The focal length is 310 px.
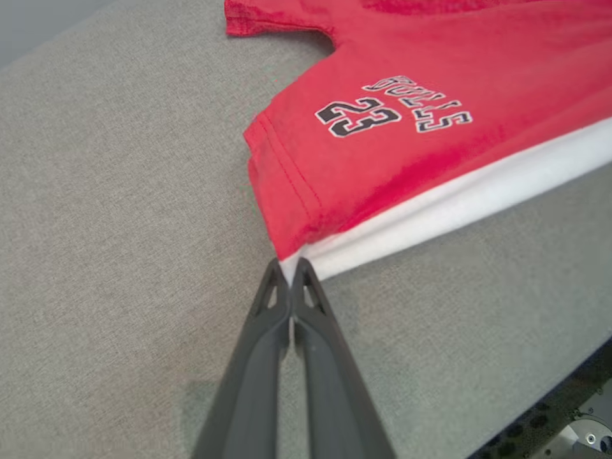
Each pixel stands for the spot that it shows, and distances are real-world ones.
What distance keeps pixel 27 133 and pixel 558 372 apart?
442mm

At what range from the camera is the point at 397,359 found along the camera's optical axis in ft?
0.671

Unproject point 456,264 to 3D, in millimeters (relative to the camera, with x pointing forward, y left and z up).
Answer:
(219, -105, -25)

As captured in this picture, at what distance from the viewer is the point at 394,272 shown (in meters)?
0.214

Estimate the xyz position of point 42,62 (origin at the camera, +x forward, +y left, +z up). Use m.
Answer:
(0.278, 0.244, 0.155)

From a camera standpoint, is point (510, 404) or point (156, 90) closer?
point (510, 404)

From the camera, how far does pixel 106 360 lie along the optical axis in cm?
19.7

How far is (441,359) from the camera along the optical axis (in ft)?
0.680

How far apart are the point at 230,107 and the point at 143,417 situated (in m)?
0.228

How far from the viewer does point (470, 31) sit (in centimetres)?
22.4

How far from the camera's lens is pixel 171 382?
194 millimetres

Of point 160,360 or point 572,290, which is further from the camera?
point 572,290

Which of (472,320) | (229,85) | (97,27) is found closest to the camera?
(472,320)

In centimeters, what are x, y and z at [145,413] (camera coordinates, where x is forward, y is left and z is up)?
(19.0, 10.3, -11.8)

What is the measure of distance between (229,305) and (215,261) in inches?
1.25

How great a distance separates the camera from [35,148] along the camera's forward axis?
24.3 centimetres

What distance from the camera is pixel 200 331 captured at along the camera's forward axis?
0.201 metres

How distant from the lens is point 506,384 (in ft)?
0.672

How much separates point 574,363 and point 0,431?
39.2 centimetres

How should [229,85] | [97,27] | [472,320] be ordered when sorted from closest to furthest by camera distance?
[472,320], [229,85], [97,27]

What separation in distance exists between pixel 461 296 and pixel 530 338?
2.22 inches

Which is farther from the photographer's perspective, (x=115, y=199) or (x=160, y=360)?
(x=115, y=199)

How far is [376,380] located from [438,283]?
0.078 metres
